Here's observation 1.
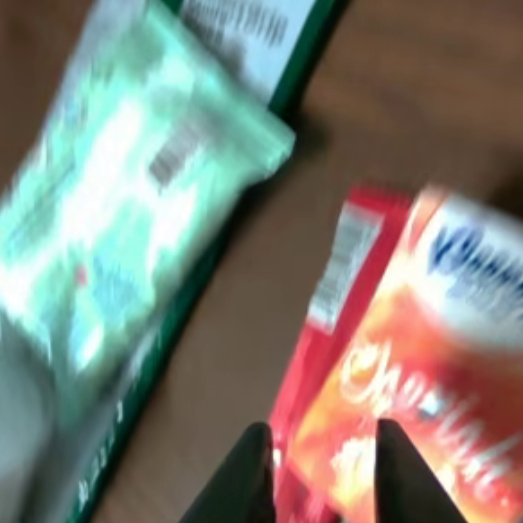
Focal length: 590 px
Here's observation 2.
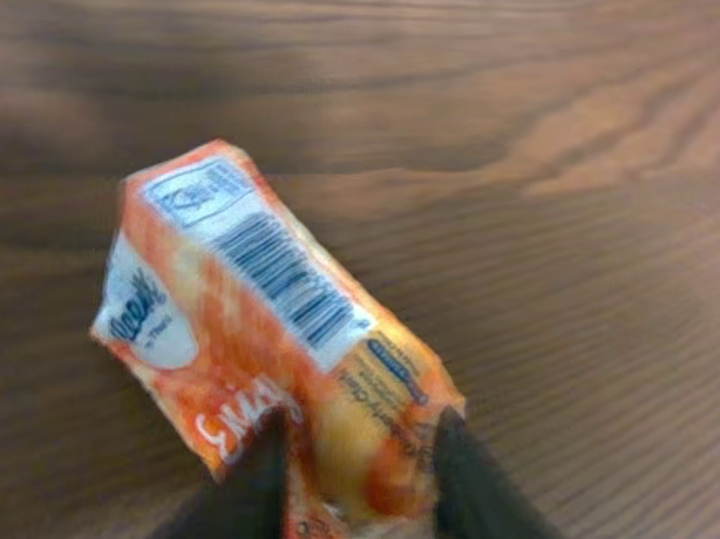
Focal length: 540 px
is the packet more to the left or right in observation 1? left
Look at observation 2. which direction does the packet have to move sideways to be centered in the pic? right
